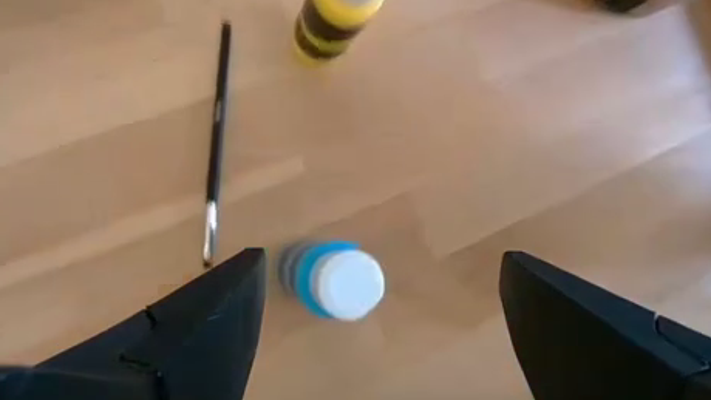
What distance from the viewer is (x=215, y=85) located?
0.919ft

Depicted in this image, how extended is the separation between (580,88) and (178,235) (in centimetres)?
28.6

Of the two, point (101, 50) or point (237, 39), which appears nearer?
point (101, 50)

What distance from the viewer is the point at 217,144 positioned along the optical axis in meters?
0.277

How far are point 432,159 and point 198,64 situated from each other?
0.499 feet

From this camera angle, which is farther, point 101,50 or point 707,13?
point 707,13

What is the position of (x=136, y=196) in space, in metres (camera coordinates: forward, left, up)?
(0.265, 0.118, 0.002)

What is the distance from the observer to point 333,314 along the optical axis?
0.641 ft

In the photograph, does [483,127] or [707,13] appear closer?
[483,127]

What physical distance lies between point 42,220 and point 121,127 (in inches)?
2.44

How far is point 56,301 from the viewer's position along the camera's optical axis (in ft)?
0.821

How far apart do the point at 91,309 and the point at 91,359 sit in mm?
225

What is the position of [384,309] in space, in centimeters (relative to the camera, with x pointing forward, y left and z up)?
(30.3, -1.7, -6.6)

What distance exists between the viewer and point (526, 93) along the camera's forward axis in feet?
1.122

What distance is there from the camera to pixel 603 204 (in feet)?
1.166

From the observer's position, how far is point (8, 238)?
0.245m

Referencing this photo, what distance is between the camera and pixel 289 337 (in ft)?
0.936

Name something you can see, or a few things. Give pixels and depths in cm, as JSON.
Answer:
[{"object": "thin brush", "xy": [215, 141], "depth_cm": 27.7}, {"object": "blue paint bottle", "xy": [334, 281], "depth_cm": 19.4}]
